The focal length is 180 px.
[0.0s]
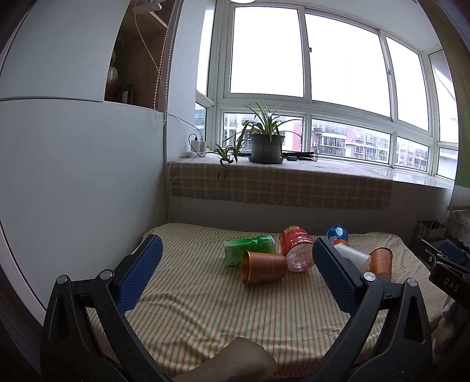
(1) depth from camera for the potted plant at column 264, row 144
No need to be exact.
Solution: About 687 millimetres
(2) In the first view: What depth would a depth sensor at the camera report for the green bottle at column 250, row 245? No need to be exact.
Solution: About 385 millimetres
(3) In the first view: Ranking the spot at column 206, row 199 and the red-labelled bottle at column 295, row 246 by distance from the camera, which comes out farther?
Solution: The spot at column 206, row 199
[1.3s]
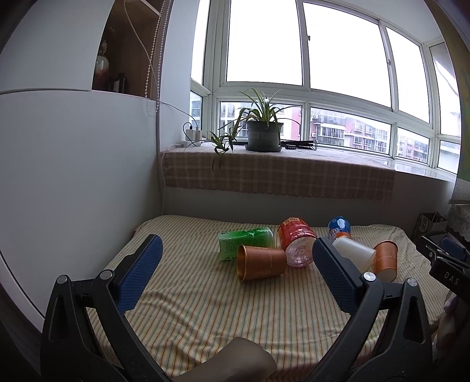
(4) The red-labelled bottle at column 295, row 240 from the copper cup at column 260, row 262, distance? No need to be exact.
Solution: About 83 millimetres
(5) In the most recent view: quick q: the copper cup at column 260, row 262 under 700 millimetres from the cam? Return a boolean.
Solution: True
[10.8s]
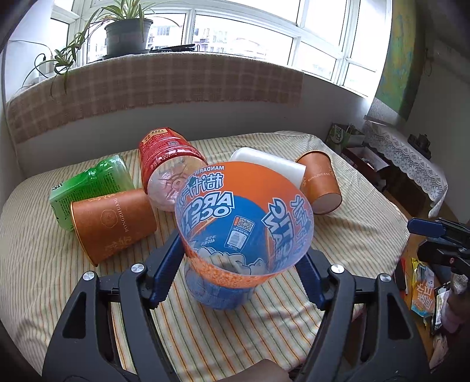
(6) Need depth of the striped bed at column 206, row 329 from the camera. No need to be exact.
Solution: About 122 millimetres
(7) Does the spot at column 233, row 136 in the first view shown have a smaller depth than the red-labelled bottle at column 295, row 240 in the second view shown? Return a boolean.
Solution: False
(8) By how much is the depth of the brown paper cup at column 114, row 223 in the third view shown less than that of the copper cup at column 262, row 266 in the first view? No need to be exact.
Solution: 179 millimetres
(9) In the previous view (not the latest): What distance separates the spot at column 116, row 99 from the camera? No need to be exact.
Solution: About 367 millimetres
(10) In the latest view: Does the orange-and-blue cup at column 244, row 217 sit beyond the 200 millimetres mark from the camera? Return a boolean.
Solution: False
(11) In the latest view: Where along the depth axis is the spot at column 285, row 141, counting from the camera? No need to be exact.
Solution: About 426 millimetres
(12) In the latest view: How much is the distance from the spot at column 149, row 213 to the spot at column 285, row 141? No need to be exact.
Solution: About 361 millimetres
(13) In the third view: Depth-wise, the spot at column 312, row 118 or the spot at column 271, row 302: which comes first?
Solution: The spot at column 271, row 302
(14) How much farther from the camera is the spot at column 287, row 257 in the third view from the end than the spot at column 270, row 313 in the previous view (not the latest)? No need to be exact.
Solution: 115 millimetres
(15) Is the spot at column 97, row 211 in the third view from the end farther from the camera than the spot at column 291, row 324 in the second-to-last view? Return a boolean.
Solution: True
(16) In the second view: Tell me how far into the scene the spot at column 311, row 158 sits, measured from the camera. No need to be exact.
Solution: About 558 millimetres
